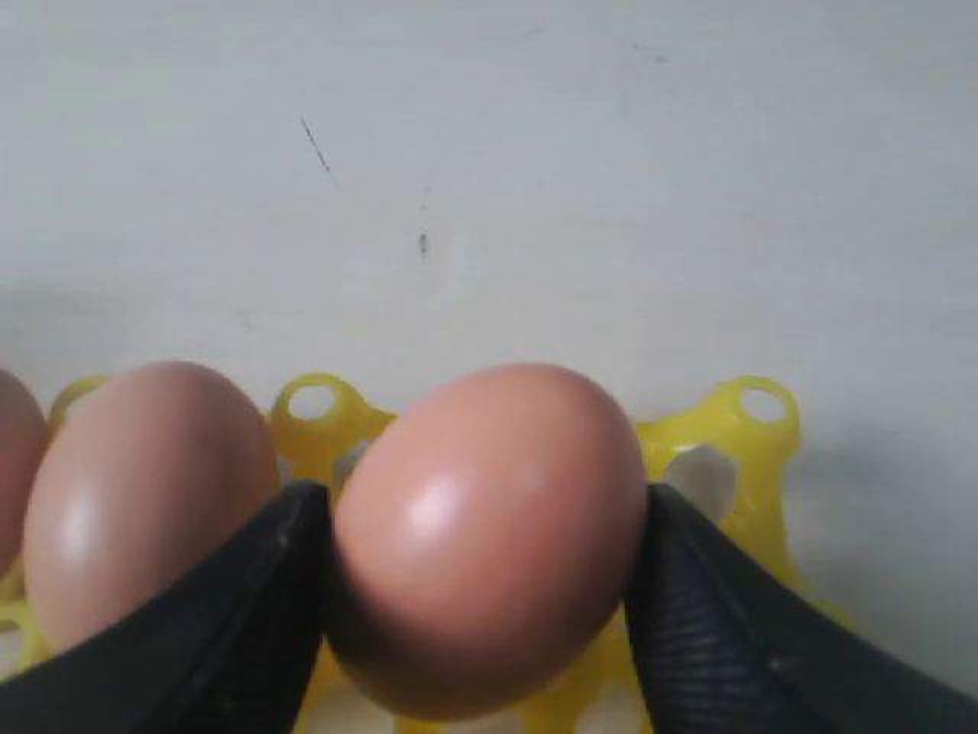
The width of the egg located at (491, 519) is 52 millimeters.
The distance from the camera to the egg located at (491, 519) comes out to 94 millimeters.
